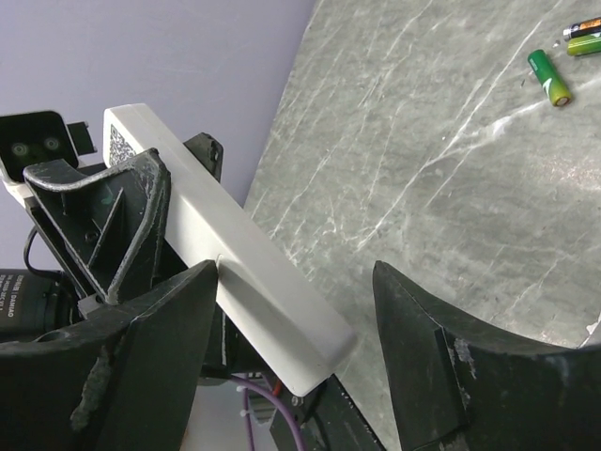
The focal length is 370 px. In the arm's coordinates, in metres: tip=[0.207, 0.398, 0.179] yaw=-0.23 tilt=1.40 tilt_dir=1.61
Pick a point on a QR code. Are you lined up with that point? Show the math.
QR code: pixel (119, 149)
Where the gripper would land if it went straight down: (294, 269)
Gap right in the picture ~ -0.039 m
Gap up in the picture ~ 0.054 m
Picture right, in the arm's axes = (cos(yaw), sin(yaw)) = (cos(-0.23), sin(-0.23)) = (0.974, -0.228)
Picture up, in the arm's axes = (-sin(yaw), cos(yaw)) = (0.228, 0.974)
Move = gap right * picture right + gap up * picture up = -0.039 * (0.974, -0.228) + 0.054 * (0.228, 0.974) = (-0.026, 0.061) m
Target = tip + move = (0.207, 0.398) + (-0.026, 0.061) = (0.181, 0.459) m
Distance to move = sqrt((-0.026)**2 + 0.061**2) = 0.066 m
Lined up (within 0.02 m)? 0.066 >= 0.02, so no
